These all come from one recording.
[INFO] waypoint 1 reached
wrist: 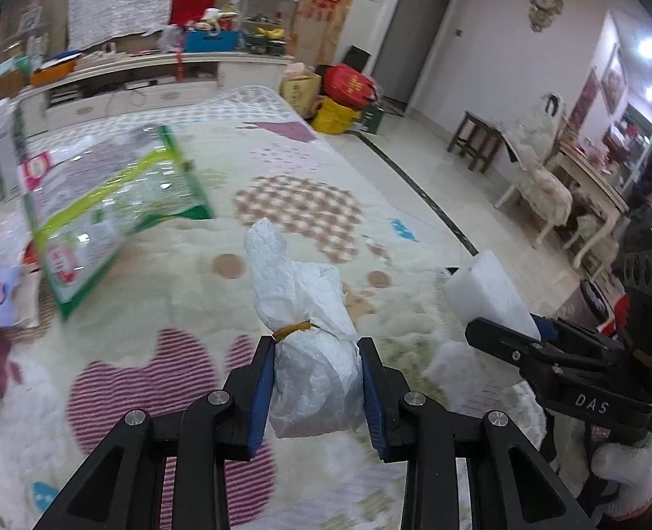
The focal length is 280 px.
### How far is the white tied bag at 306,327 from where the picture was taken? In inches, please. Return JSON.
{"result_in": 4.0}

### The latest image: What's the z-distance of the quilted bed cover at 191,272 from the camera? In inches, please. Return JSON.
{"result_in": 7.6}

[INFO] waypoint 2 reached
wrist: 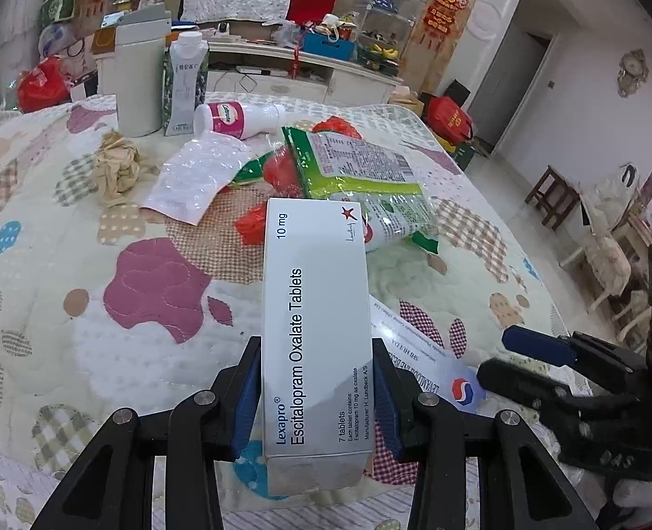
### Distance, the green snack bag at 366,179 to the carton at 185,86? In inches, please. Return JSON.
{"result_in": 9.4}

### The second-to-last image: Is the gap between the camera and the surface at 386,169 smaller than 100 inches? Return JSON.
{"result": true}

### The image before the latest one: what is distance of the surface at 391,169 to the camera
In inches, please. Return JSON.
{"result_in": 66.4}

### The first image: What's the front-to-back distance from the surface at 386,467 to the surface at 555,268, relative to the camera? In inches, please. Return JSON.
{"result_in": 57.7}

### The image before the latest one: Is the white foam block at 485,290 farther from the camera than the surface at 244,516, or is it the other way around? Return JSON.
{"result": "white foam block at 485,290"}

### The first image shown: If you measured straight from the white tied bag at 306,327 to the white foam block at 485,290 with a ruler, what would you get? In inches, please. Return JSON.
{"result_in": 4.5}

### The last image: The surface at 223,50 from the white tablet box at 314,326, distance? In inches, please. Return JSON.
{"result_in": 68.9}

